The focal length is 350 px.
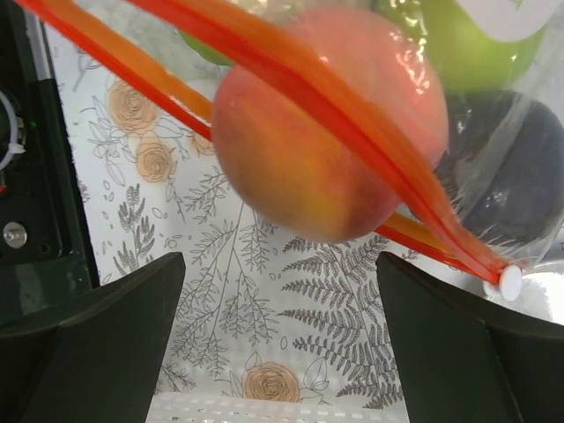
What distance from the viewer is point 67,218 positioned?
250mm

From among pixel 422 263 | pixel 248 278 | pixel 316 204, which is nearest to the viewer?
pixel 316 204

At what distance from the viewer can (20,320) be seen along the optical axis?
0.242ft

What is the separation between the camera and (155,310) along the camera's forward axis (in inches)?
4.58

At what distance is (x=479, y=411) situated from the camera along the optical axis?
0.240 ft

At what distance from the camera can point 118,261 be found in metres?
0.247

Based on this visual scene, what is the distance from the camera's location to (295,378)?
0.233 metres

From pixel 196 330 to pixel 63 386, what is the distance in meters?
0.181

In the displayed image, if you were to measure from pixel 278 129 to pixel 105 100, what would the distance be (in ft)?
0.621

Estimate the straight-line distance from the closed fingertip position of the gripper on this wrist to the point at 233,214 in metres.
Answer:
0.086

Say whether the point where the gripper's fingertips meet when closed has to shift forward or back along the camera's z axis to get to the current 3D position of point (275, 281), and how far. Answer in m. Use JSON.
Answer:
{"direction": "forward", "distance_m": 0.079}

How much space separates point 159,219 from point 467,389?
20.8cm

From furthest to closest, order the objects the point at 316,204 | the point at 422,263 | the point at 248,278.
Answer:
the point at 248,278 → the point at 422,263 → the point at 316,204

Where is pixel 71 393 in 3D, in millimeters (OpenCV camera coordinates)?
(-44, 37, 71)

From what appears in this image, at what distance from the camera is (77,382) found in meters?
0.073

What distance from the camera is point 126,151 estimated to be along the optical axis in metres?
0.236

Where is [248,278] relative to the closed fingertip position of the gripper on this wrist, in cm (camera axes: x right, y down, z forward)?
(-2.1, 2.3, 8.2)

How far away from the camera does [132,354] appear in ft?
0.323

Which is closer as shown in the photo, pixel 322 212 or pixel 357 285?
pixel 322 212

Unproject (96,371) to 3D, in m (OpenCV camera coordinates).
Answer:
(-0.043, 0.036, 0.080)

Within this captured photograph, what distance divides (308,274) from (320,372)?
67mm

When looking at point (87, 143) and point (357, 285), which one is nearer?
point (357, 285)

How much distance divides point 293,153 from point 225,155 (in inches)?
1.10

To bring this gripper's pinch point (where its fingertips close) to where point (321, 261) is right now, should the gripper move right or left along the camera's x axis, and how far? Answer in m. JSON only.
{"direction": "right", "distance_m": 0.026}

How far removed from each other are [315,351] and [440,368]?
0.492 ft

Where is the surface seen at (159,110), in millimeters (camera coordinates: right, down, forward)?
(-81, -69, 228)

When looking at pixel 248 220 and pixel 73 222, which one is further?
pixel 73 222
